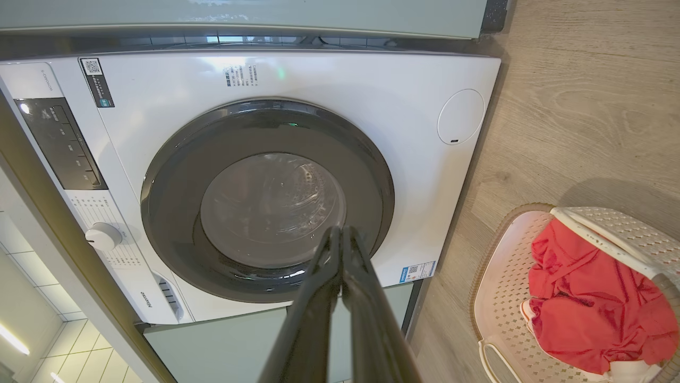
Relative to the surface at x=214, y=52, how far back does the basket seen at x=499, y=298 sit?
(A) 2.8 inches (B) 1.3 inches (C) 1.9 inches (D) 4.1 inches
(A)
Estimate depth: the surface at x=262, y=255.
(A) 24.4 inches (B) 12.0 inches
(A)
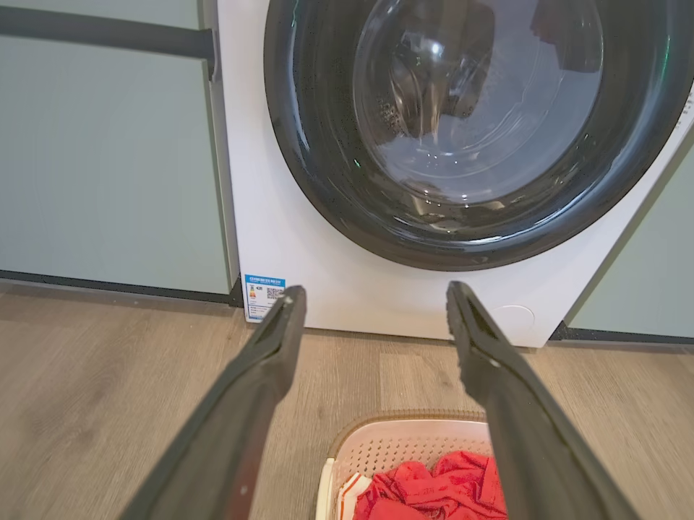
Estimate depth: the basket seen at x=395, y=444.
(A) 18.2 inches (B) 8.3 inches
(A)
